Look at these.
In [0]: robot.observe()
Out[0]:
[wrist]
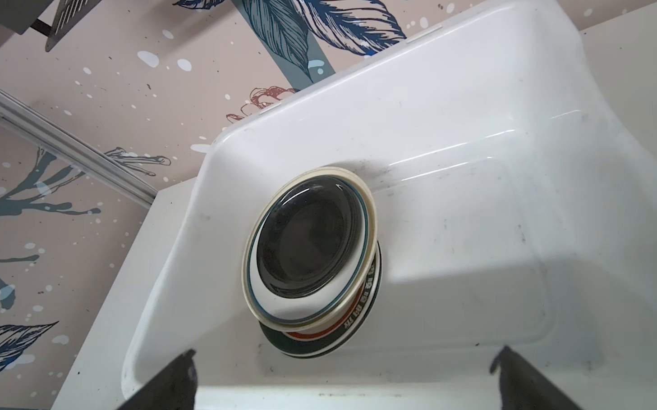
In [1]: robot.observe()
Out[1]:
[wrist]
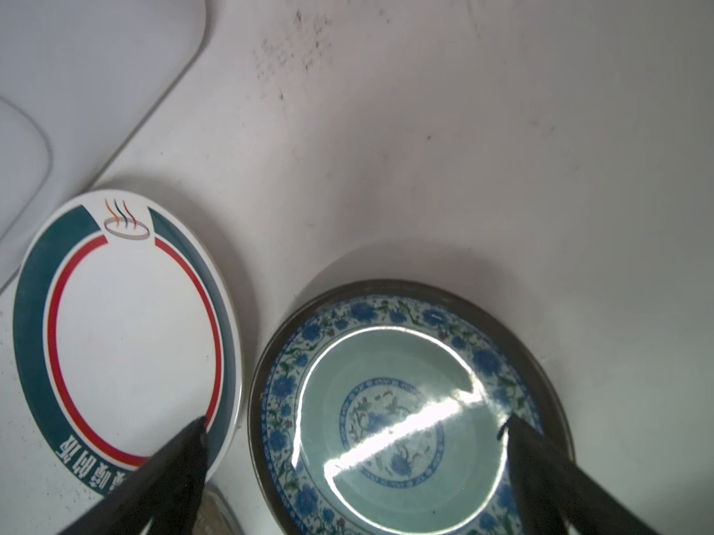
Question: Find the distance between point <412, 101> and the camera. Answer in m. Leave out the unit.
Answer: 0.142

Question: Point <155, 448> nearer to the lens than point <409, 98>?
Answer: no

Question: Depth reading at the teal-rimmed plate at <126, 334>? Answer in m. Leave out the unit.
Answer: 0.196

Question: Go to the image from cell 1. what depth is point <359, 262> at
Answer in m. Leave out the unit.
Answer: 0.154

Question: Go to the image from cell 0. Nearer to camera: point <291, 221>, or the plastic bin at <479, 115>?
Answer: plastic bin at <479, 115>

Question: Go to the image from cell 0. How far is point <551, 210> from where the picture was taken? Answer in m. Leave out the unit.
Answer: 0.288

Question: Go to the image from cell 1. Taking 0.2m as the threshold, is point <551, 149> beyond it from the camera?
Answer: no

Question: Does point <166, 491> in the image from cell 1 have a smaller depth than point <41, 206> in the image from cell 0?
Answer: yes

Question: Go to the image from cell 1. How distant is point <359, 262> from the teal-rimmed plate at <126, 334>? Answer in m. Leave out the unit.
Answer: 0.162

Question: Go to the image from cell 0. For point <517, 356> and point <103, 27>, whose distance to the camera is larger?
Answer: point <103, 27>

